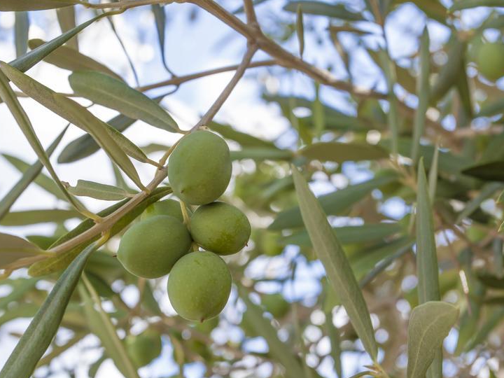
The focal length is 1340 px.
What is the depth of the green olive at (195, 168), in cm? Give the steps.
Edge pixels: (198, 130), (198, 206)
Actual size ≈ 2.1 cm
Size in the image = 206 - 130 = 76 px
Distance from the camera = focal length * actual size / size in the image = 1340 * 2.1 / 76 = 37.0 cm
